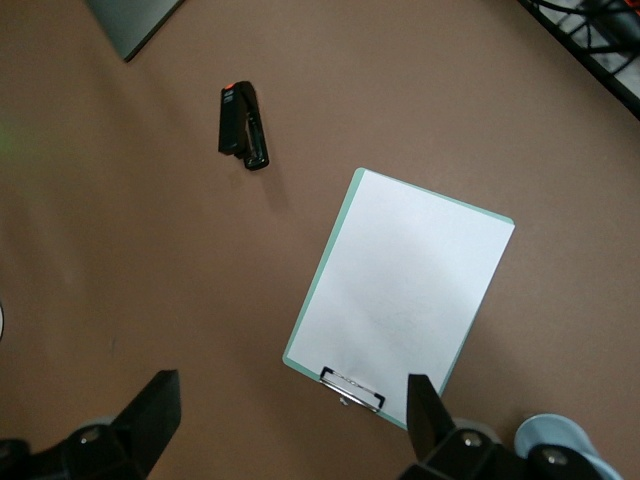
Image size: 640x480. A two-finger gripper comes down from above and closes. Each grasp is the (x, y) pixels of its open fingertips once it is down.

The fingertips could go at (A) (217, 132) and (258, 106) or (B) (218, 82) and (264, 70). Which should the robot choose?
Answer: A

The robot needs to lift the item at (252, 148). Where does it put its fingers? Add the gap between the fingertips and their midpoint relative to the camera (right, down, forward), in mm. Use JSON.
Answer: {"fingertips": [[213, 121], [262, 114]], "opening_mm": 82, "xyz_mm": [-126, -183, 572]}

